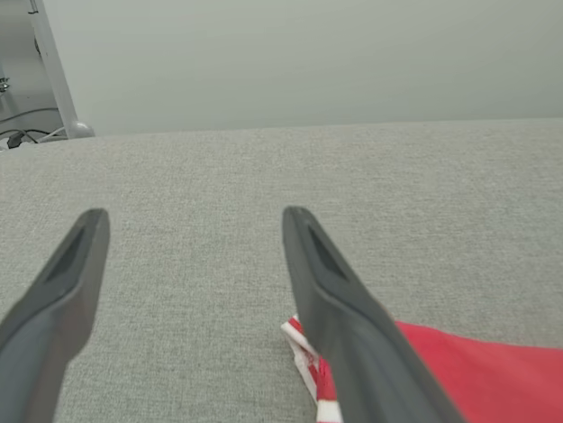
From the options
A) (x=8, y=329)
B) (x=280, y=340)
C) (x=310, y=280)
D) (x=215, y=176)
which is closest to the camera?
(x=8, y=329)

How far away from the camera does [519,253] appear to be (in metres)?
0.292

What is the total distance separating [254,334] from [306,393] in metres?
0.040

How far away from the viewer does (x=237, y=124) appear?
0.672 metres

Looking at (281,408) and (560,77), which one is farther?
(560,77)

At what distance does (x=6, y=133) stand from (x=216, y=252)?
1.133m

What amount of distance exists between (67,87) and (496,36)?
594 mm

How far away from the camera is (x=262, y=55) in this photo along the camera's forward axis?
60.1 cm

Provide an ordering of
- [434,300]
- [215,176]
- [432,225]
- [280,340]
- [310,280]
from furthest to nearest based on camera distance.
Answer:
[215,176] → [432,225] → [434,300] → [280,340] → [310,280]

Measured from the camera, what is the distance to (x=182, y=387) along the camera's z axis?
0.219 meters

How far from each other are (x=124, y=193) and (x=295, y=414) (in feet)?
0.690

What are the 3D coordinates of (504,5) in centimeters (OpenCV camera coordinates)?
(25.7, -24.2, 56.6)

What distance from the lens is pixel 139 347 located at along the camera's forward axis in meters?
0.234

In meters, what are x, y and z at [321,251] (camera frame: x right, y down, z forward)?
(0.008, 0.008, 0.095)

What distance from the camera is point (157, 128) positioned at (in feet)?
2.231

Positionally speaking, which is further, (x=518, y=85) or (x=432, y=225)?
(x=518, y=85)

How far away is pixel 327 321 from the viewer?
0.084m

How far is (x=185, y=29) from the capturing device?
576 millimetres

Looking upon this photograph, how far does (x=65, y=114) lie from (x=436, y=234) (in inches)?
23.66

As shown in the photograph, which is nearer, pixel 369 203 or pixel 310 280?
pixel 310 280

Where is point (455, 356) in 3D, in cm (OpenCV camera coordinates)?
(8.0, 6.8, 23.3)

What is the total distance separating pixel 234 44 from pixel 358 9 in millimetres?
159

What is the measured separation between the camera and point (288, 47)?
593mm
